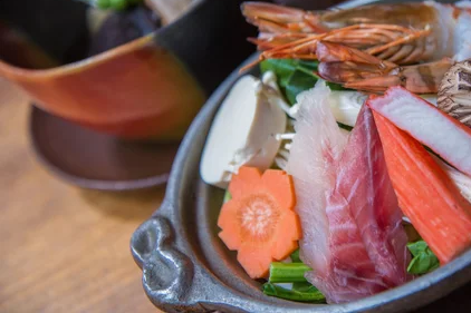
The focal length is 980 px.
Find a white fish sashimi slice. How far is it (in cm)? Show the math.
Location: (315, 172)
Edge pixels: (313, 267), (319, 82)
Span in the image = √((319 − 313)² + (267 − 82)²) = 185 px
True span ≈ 7.6 cm
Distance from the camera = focal length × true span ÷ span in the image = 980 × 7.6 ÷ 185 = 40.3 cm
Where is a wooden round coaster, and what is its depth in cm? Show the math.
Location: (98, 156)
Edge pixels: (31, 136), (169, 175)
Span in the image = √((169 − 31)² + (175 − 136)²) = 143 px
True span ≈ 7.9 cm
Distance from the camera = focal length × true span ÷ span in the image = 980 × 7.9 ÷ 143 = 54.1 cm
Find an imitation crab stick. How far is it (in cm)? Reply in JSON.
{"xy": [458, 140], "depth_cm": 36.8}
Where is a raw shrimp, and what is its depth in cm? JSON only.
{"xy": [385, 31], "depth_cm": 42.3}
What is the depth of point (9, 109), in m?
0.632
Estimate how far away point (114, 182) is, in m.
0.512
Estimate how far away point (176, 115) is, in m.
0.512
